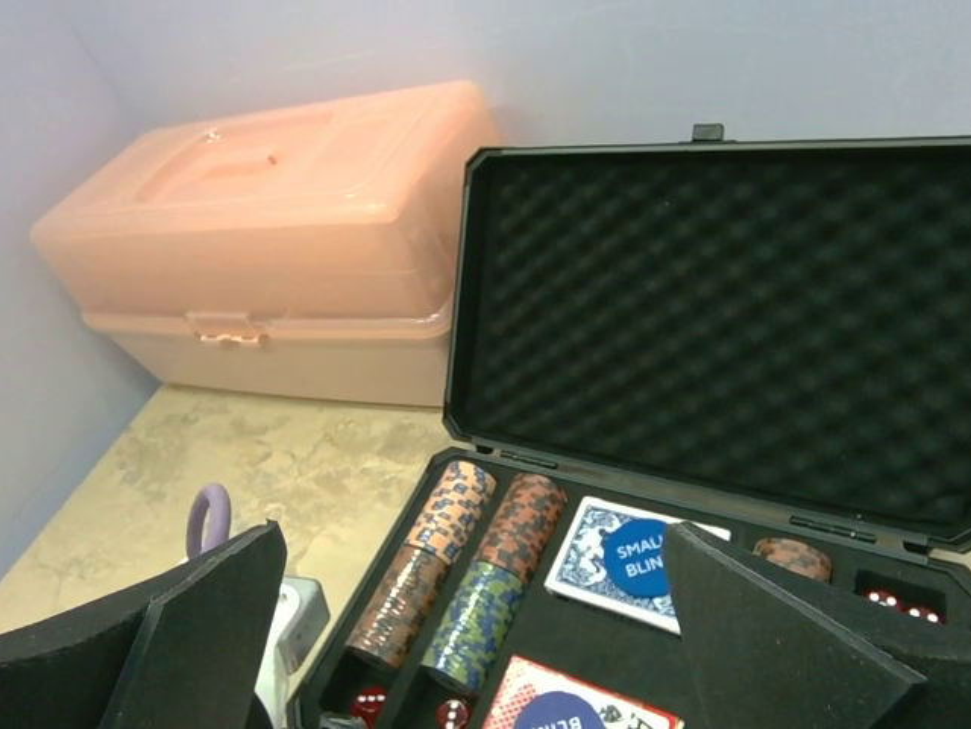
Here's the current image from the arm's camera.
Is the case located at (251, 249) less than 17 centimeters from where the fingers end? no
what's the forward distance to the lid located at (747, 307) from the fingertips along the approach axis 235 millimeters
